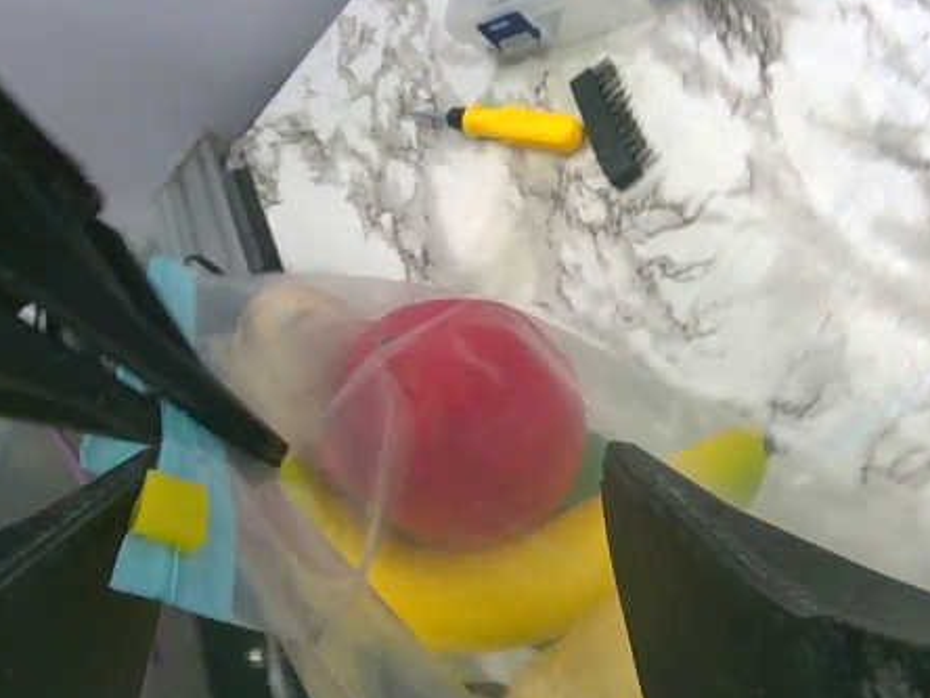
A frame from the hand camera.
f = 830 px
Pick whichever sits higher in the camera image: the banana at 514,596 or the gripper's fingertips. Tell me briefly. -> The gripper's fingertips are higher in the camera image.
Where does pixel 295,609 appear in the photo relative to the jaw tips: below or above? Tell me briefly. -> In the photo, pixel 295,609 is below the jaw tips.
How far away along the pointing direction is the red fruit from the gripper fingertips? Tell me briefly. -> Still 4.4 cm.
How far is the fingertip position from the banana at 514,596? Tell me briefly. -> 9.2 cm.
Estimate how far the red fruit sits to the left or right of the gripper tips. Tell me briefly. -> Looks like 1.7 cm right.
